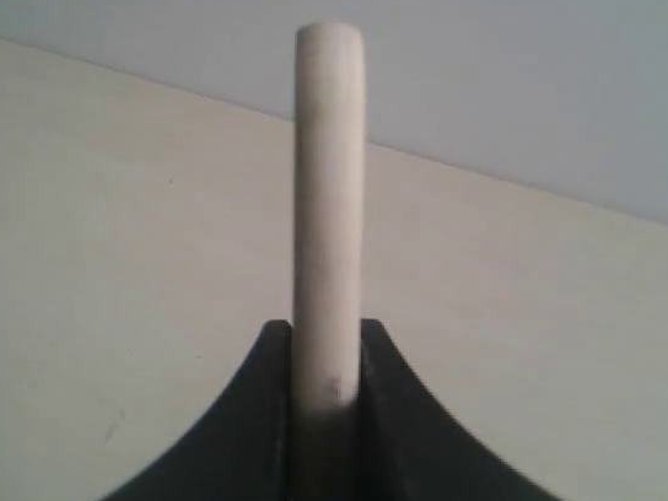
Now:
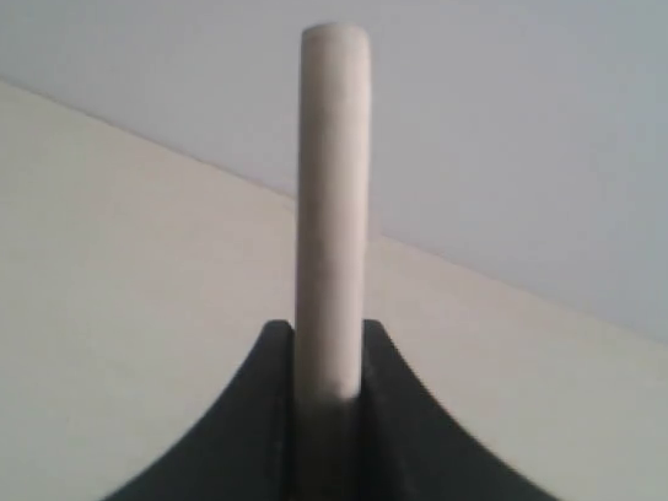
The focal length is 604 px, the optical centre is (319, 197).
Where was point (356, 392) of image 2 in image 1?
moved
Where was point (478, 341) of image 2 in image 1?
out of view
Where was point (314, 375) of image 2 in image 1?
moved
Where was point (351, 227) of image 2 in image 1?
moved
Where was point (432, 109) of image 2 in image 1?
[643, 38]
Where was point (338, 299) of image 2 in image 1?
moved
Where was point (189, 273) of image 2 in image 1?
[390, 239]
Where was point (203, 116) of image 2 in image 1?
[382, 89]
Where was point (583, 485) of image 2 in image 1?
out of view
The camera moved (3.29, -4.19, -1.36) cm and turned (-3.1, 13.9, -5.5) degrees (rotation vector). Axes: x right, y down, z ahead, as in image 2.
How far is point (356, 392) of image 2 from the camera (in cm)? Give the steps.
Same point in image 1: it moved, so can't triangulate
Estimated depth ≈ 9.1 cm
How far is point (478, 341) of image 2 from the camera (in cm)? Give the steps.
Same point in image 1: out of view, so can't triangulate
Estimated depth ≈ 43.4 cm
